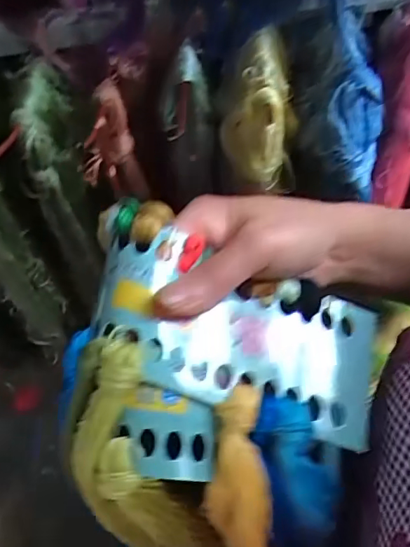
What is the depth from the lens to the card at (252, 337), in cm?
27.4
